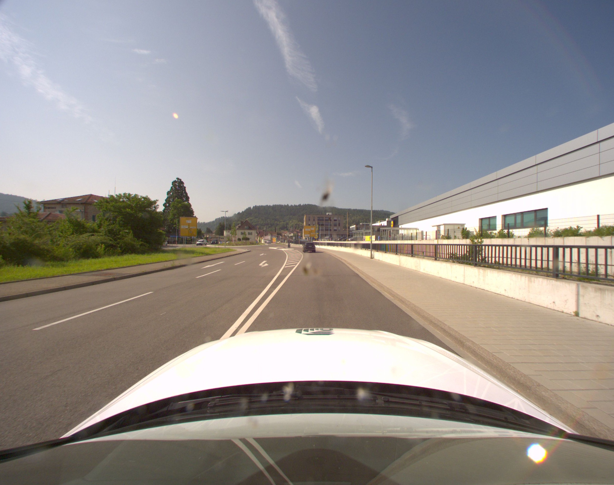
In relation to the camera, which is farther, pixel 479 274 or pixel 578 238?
pixel 578 238

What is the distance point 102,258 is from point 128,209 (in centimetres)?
1215

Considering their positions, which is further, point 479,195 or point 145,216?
point 145,216

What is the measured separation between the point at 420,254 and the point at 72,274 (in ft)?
52.9

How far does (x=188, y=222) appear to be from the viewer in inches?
1701

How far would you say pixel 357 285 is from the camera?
8250mm

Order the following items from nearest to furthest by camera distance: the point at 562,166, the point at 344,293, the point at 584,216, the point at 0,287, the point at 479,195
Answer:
the point at 344,293
the point at 0,287
the point at 584,216
the point at 562,166
the point at 479,195

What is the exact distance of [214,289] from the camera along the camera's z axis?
759 centimetres

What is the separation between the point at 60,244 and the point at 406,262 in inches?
895

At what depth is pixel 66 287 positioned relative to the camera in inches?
318

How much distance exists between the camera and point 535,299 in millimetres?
5133

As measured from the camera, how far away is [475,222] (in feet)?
88.2

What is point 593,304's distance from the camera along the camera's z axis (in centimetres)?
406

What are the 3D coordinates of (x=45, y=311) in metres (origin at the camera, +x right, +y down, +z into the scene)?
(-6.29, 1.64, 5.43)

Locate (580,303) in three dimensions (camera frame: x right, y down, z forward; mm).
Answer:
(4972, 1138, 4241)

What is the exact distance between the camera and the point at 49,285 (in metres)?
8.12

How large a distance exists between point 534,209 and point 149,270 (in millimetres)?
28900

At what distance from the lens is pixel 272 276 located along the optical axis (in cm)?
1051

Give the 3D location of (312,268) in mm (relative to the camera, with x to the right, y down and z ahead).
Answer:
(73, 1614, 13853)

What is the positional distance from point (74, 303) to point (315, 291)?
6.55 m

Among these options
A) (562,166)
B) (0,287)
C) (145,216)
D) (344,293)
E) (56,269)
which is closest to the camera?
(344,293)

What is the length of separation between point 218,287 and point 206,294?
45.3 inches

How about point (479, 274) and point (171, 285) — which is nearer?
point (479, 274)
